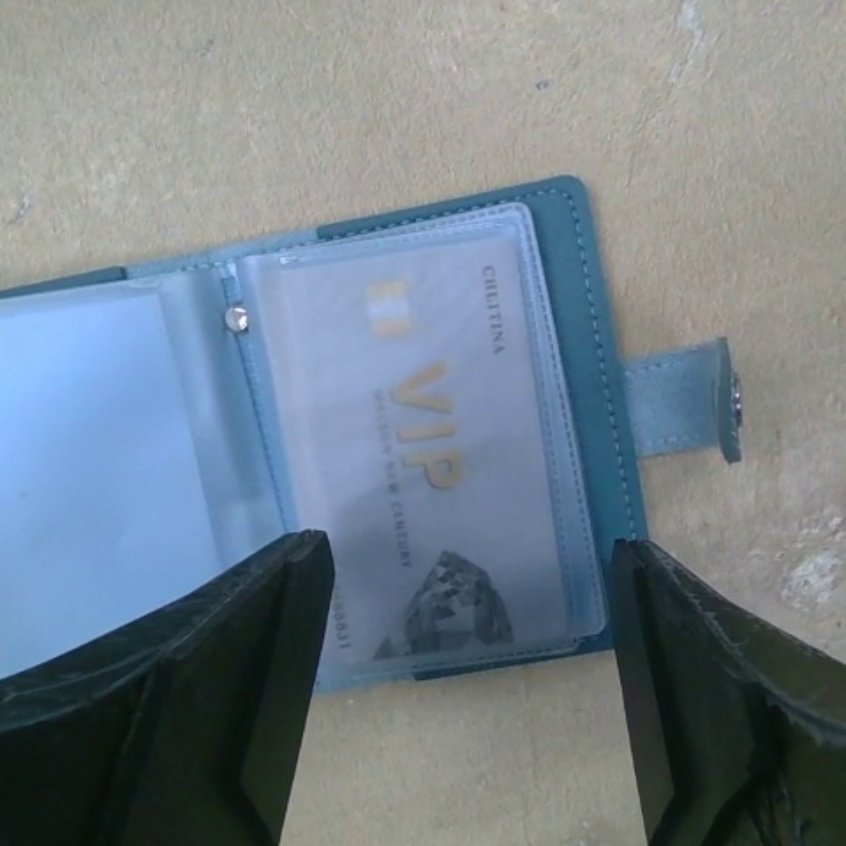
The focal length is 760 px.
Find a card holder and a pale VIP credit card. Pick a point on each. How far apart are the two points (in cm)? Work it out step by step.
Card holder: pixel (355, 379), depth ~ 16.0 cm
Pale VIP credit card: pixel (395, 325), depth ~ 15.9 cm
Difference in the image plane ~ 1.4 cm
Depth difference = 16.0 - 15.9 = 0.1 cm
Distance = sqrt(difference in the image plane**2 + depth difference**2) = sqrt(1.4**2 + 0.1**2) = 1.4 cm
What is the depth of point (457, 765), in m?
0.18
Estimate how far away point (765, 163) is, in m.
0.16
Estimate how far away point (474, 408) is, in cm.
16.2
